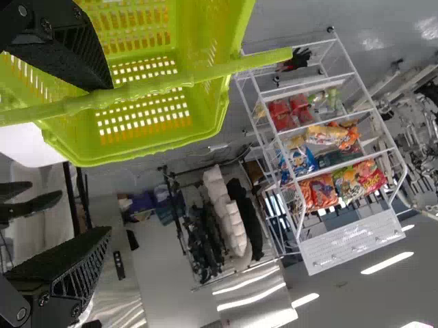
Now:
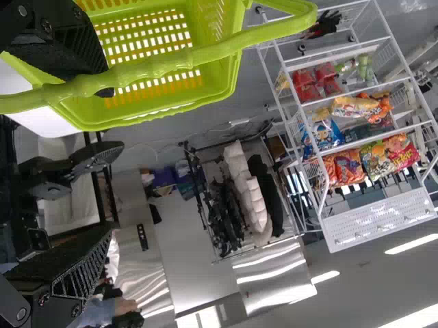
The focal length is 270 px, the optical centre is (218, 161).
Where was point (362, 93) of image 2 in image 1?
[332, 122]
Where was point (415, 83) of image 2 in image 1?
[377, 113]
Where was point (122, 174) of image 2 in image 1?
[99, 199]
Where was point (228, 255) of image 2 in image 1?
[209, 282]
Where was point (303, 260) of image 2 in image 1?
[283, 283]
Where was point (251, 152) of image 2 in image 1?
[229, 175]
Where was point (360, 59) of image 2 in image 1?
[329, 91]
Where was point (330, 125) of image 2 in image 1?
[304, 151]
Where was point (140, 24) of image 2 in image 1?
[135, 69]
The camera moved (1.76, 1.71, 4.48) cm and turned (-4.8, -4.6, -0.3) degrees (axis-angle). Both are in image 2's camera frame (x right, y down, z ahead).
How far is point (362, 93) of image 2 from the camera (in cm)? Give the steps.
In image 1: (332, 122)
Lens distortion: small
Without the rotation = (332, 122) rotated by (4.8, 4.6, 0.3) degrees = (361, 97)
Shift in y = 97 - 93 = 4 px, too small to triangulate
Depth ≈ 155.2 cm
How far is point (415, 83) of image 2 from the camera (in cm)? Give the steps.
In image 1: (377, 113)
Lens distortion: small
Without the rotation = (377, 113) rotated by (4.8, 4.6, 0.3) degrees = (412, 87)
Shift in y = 87 - 83 = 4 px, too small to triangulate
Depth ≈ 149.9 cm
